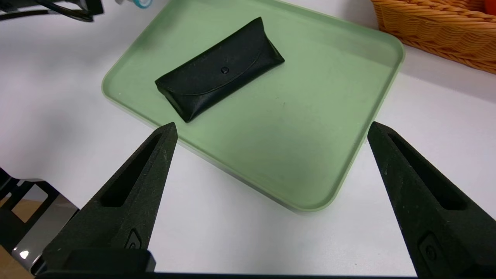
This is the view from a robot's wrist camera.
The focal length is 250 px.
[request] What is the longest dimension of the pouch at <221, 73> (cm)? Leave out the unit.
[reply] 16.3
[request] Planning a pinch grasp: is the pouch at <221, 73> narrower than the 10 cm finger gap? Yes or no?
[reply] Yes.
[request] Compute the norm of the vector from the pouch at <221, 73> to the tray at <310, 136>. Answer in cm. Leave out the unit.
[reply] 14.2
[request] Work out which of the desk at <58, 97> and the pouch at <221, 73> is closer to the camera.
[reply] pouch
